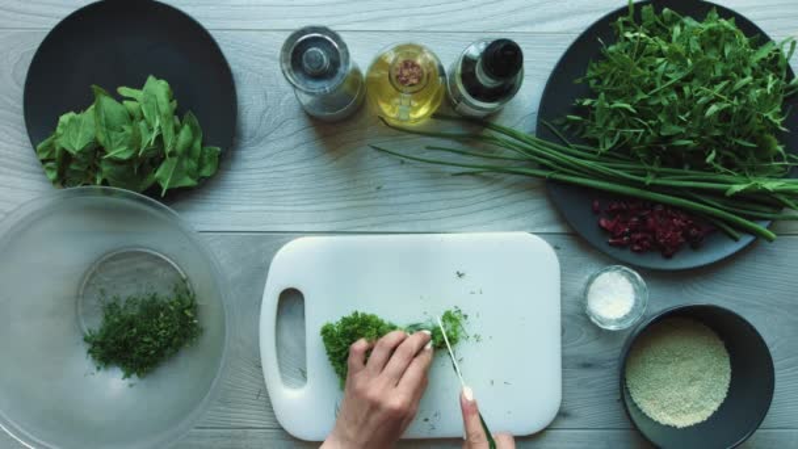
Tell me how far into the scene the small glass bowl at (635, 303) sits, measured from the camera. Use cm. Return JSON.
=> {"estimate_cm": 76.0}
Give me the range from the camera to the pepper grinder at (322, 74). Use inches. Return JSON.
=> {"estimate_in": 26.4}
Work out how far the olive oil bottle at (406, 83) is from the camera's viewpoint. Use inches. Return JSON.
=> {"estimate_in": 27.1}
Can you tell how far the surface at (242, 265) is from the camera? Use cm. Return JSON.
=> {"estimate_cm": 77.0}
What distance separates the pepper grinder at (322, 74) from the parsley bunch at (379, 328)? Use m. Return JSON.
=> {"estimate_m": 0.238}
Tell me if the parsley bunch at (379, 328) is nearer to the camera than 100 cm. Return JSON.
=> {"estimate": true}
